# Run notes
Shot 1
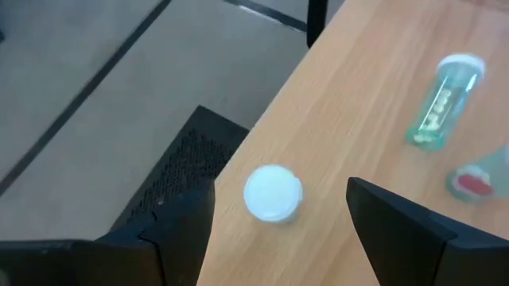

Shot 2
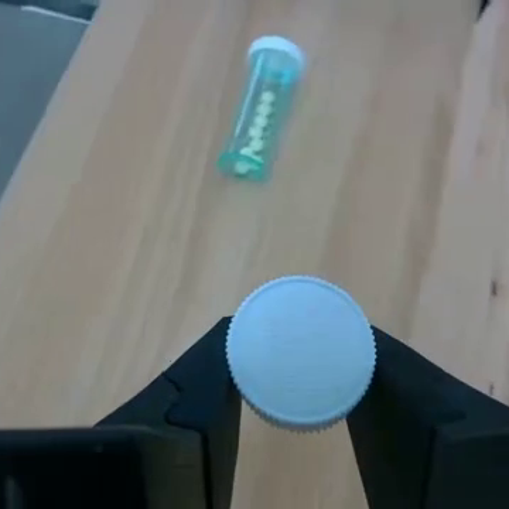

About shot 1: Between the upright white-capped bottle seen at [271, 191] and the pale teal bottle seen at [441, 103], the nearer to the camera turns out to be the upright white-capped bottle.
